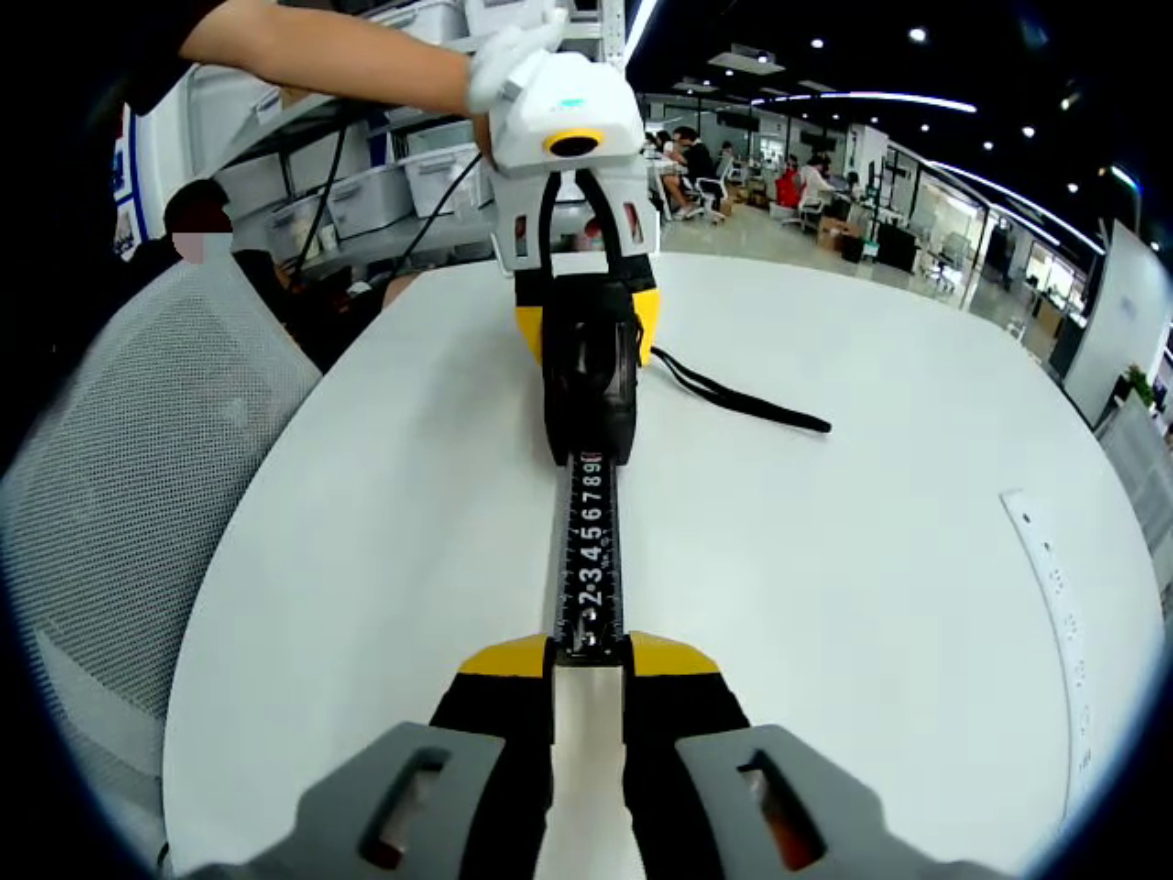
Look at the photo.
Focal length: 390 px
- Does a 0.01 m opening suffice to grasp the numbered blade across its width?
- Nope
